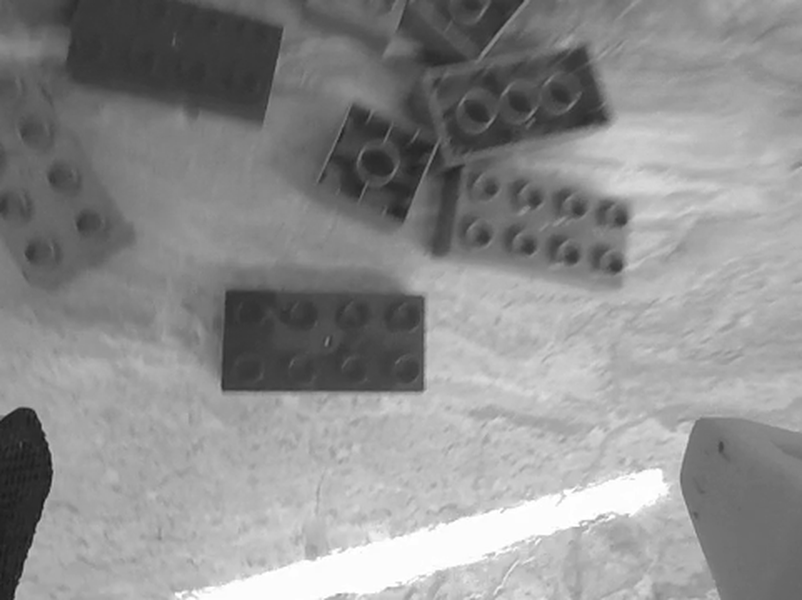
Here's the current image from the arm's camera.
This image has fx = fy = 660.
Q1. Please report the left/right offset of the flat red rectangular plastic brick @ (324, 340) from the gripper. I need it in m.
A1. 0.010 m left

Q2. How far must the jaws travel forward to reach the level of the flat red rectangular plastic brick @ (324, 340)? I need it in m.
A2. roughly 0.096 m

